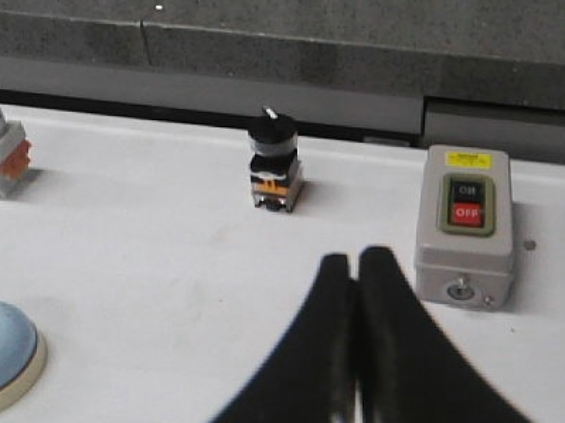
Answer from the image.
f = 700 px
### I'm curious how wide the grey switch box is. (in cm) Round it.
6 centimeters

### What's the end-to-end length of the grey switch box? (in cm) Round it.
11 centimeters

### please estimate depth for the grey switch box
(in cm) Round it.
42 centimeters

